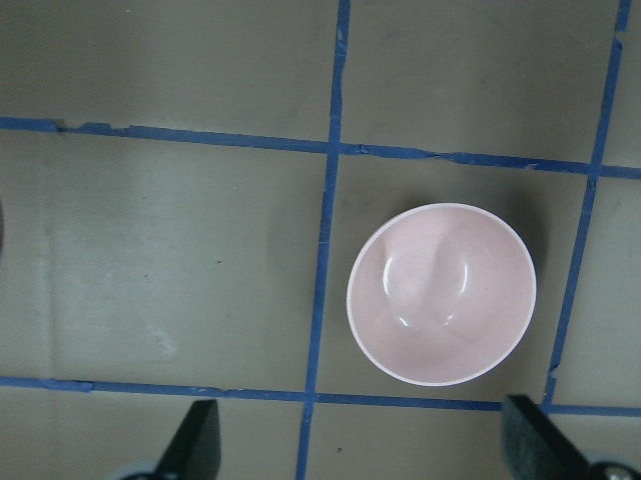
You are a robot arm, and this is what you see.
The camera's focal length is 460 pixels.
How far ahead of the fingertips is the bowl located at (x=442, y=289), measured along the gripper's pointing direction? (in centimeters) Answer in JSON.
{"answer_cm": 26}
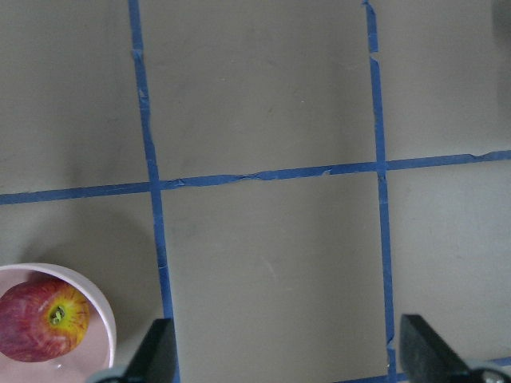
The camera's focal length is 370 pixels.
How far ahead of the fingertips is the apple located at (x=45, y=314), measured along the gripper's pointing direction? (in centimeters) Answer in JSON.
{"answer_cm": 15}
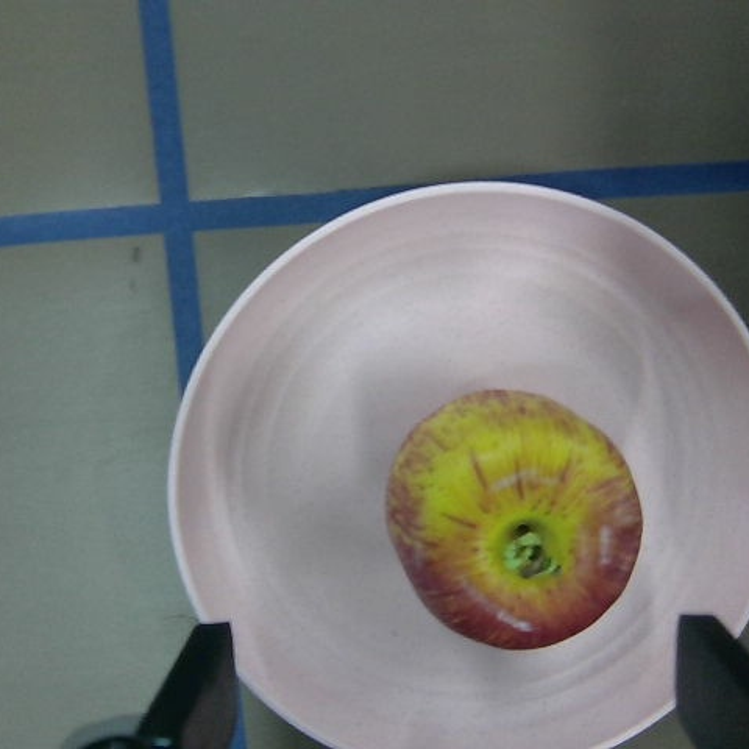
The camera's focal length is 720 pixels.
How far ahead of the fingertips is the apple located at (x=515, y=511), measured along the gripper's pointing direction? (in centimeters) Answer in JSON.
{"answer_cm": 3}
